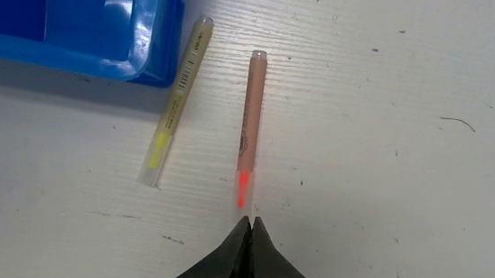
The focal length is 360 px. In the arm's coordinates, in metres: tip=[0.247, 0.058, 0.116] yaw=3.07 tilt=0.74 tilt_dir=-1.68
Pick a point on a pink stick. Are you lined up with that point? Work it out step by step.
Pink stick: at (249, 117)
Spot straight below the gripper: (251, 187)
Gap right in the picture ≈ -0.002 m
Gap up in the picture ≈ 0.049 m
Picture right, in the arm's axes = (cos(yaw), sin(yaw)) = (cos(3.07), sin(3.07)) = (-0.997, 0.072)
Picture up, in the arm's axes = (-sin(yaw), cos(yaw)) = (-0.072, -0.997)
Move = gap right × picture right + gap up × picture up = -0.002 × (-0.997, 0.072) + 0.049 × (-0.072, -0.997) = (-0.002, -0.049) m
Target = tip + move = (0.247, 0.058) + (-0.002, -0.049) = (0.245, 0.009) m
Length of the move = √((-0.002)² + (-0.049)²) = 0.049 m
Lined up (within 0.02 m)? 0.049 ≥ 0.02, so no
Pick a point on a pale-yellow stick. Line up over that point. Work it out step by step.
Pale-yellow stick: at (177, 99)
Spot straight below the gripper: (251, 187)
Gap right in the picture ≈ -0.049 m
Gap up in the picture ≈ 0.060 m
Picture right, in the arm's axes = (cos(yaw), sin(yaw)) = (cos(3.07), sin(3.07)) = (-0.997, 0.072)
Picture up, in the arm's axes = (-sin(yaw), cos(yaw)) = (-0.072, -0.997)
Move = gap right × picture right + gap up × picture up = -0.049 × (-0.997, 0.072) + 0.060 × (-0.072, -0.997) = (0.045, -0.063) m
Target = tip + move = (0.247, 0.058) + (0.045, -0.063) = (0.292, -0.005) m
Length of the move = √(0.045² + (-0.063)²) = 0.077 m
Lined up to begin with (within 0.02 m)? 0.077 ≥ 0.02, so no
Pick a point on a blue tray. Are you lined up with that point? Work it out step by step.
Blue tray: at (113, 45)
Spot straight below the gripper: (251, 187)
Gap right in the picture ≈ -0.091 m
Gap up in the picture ≈ 0.095 m
Picture right, in the arm's axes = (cos(yaw), sin(yaw)) = (cos(3.07), sin(3.07)) = (-0.997, 0.072)
Picture up, in the arm's axes = (-sin(yaw), cos(yaw)) = (-0.072, -0.997)
Move = gap right × picture right + gap up × picture up = -0.091 × (-0.997, 0.072) + 0.095 × (-0.072, -0.997) = (0.084, -0.101) m
Target = tip + move = (0.247, 0.058) + (0.084, -0.101) = (0.331, -0.043) m
Length of the move = √(0.084² + (-0.101)²) = 0.131 m
Lined up (within 0.02 m)? 0.131 ≥ 0.02, so no
